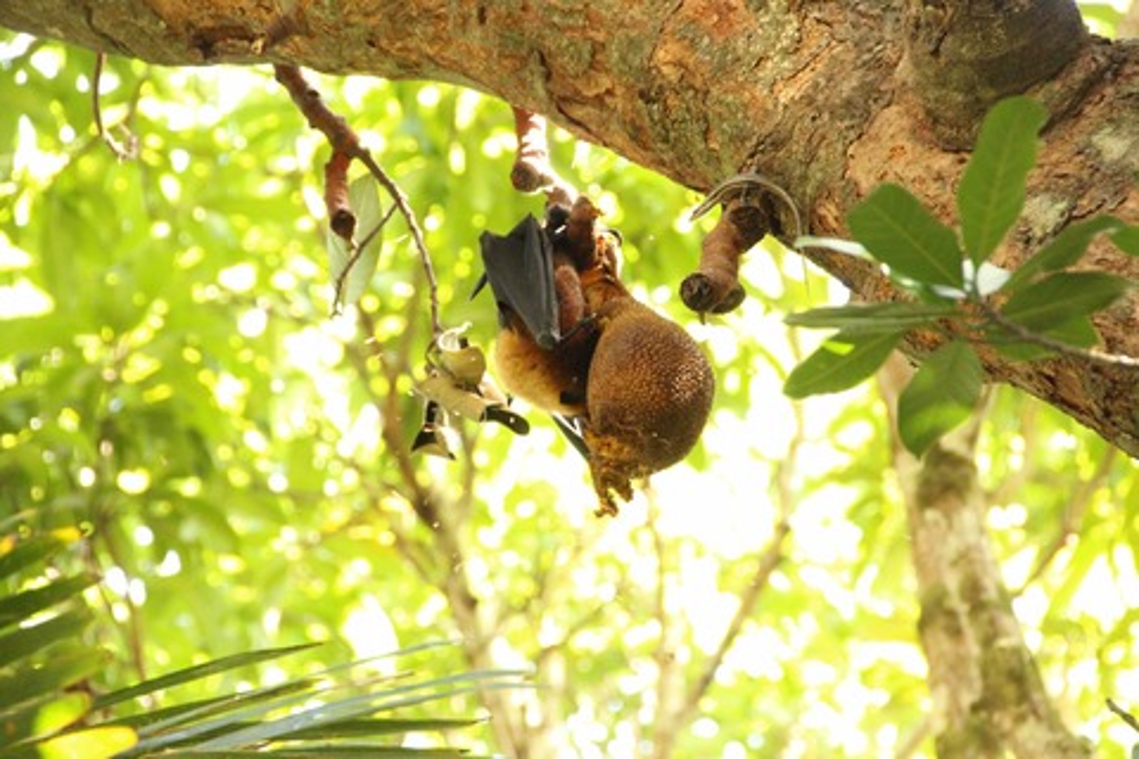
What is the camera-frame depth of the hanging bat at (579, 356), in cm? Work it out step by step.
Edges: (487, 232), (665, 470)
True size across the line of sight ≈ 27.8 cm
Size in the image = sqrt((665 - 487)^2 + (470 - 232)^2) = 297 px
Focal length ≈ 6200 px
Distance from the camera = focal length * true size / size in the image = 6200 * 27.8 / 297 = 580.3 cm
